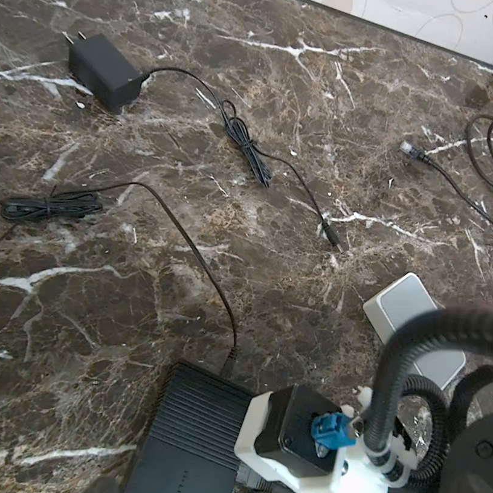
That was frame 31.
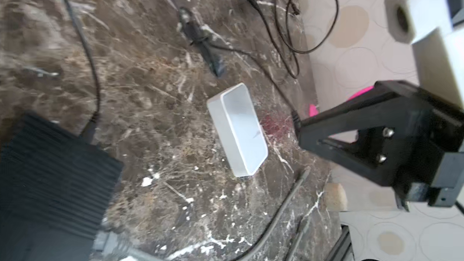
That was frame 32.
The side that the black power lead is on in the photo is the left.
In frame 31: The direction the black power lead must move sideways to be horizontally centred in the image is left.
